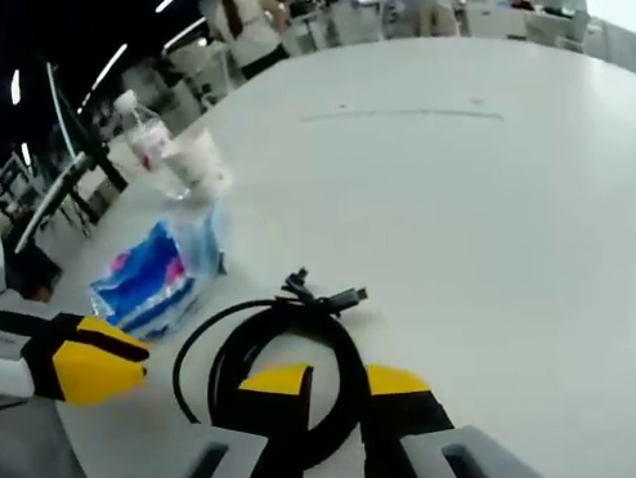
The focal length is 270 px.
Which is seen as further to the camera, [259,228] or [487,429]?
[259,228]

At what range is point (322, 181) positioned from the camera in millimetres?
268

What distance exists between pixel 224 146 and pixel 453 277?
413 millimetres

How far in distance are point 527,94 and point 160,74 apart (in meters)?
4.83

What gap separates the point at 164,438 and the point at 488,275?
257 mm

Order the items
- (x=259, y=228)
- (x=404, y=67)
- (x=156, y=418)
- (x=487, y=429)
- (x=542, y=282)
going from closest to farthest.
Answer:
(x=487, y=429) → (x=542, y=282) → (x=156, y=418) → (x=259, y=228) → (x=404, y=67)

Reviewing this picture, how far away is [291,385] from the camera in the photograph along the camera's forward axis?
0.272ft

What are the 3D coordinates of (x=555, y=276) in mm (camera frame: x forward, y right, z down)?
(127, 155, 26)

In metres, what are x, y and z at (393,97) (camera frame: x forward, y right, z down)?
(0.356, 0.111, -0.211)

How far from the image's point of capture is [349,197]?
23.8 centimetres

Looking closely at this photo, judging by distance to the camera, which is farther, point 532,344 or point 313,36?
point 313,36

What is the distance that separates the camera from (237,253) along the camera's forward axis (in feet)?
0.78

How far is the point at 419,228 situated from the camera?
0.628 feet

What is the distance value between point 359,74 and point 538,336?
0.55 m

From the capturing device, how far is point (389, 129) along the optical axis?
11.61 inches

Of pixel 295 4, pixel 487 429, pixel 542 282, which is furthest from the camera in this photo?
pixel 295 4

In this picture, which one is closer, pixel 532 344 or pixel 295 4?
pixel 532 344

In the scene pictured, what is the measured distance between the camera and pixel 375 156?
0.877ft

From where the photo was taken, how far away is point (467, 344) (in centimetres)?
12.8

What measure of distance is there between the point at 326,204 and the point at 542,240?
0.18 metres

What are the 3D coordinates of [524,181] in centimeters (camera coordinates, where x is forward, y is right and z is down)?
(18.3, 17.9, -5.0)

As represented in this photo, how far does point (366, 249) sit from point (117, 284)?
0.811 ft

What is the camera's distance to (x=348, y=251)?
0.20 m
